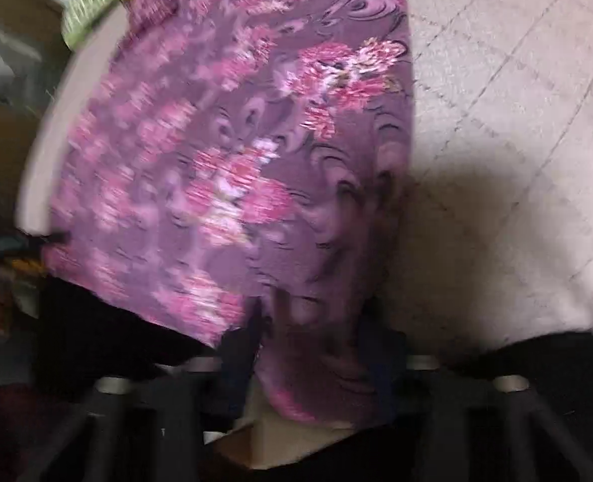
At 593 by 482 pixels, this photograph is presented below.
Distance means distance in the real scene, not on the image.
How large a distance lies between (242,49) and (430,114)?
142 mm

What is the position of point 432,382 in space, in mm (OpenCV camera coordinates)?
(36, 38, 71)

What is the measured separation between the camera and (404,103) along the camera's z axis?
0.116 meters

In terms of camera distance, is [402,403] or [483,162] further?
[483,162]

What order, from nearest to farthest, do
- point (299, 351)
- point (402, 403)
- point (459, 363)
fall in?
point (402, 403), point (459, 363), point (299, 351)

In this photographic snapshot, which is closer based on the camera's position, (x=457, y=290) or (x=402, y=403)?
(x=402, y=403)

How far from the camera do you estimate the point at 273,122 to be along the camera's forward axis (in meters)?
0.148

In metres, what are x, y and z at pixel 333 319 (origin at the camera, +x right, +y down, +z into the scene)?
(0.015, 0.031, 0.120)

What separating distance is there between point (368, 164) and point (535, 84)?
0.273ft

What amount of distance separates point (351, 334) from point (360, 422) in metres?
0.041

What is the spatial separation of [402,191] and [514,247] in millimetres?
49

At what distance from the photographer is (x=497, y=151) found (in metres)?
0.095

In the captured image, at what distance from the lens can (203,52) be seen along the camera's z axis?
210 mm

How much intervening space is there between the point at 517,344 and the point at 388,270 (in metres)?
0.058

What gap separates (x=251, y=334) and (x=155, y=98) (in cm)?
22.9

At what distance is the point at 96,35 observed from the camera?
1.919 ft

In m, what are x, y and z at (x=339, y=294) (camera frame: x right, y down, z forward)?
(0.017, 0.021, 0.120)

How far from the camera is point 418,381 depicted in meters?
0.074

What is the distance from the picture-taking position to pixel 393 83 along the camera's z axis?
11.9 cm

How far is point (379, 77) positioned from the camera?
0.399 feet

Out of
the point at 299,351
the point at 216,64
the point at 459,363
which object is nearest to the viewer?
the point at 459,363

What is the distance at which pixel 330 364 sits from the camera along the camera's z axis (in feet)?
0.389

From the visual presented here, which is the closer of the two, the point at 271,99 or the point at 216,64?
the point at 271,99
